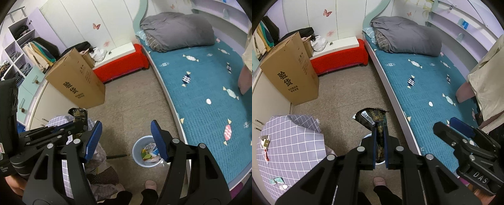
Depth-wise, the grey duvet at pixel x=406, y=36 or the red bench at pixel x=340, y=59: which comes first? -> grey duvet
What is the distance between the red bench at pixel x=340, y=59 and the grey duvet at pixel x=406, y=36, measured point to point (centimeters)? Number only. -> 87
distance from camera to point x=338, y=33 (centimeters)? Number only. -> 103
